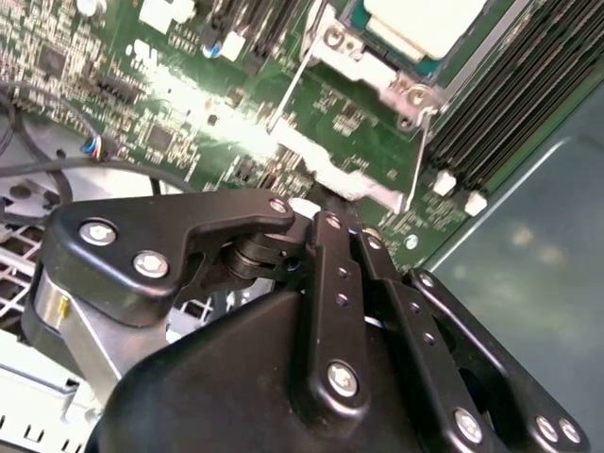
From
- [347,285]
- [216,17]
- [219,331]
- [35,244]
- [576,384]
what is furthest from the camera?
[576,384]

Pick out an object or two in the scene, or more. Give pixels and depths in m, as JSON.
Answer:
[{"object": "cpu cover", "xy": [363, 59], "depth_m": 0.164}, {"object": "thin locking lever", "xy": [420, 155], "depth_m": 0.187}]

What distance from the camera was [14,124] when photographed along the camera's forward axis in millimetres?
188

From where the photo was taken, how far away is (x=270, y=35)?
0.163m

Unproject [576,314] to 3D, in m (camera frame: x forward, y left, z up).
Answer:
(0.220, -0.164, -0.054)

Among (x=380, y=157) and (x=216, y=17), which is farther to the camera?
(x=380, y=157)

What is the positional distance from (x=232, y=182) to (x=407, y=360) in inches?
5.69

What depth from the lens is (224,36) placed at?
158mm

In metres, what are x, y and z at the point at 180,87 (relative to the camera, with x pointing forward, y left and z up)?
(0.179, 0.057, 0.066)

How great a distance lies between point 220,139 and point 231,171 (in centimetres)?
1.8

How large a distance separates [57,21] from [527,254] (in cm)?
24.8

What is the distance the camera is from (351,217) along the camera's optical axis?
0.475 ft

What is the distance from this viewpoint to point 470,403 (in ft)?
0.232

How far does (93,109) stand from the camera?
0.186 meters

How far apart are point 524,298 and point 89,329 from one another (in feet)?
0.727

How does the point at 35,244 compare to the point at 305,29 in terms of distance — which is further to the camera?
the point at 35,244

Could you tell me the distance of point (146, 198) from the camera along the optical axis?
0.287ft

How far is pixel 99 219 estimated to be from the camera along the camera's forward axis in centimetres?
7.4
